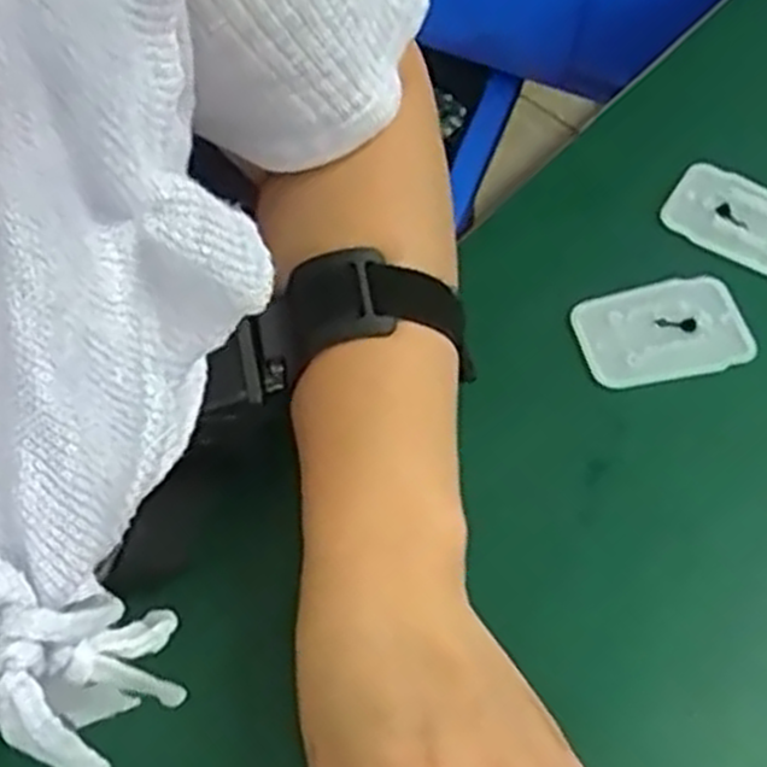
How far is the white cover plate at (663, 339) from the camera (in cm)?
39.6
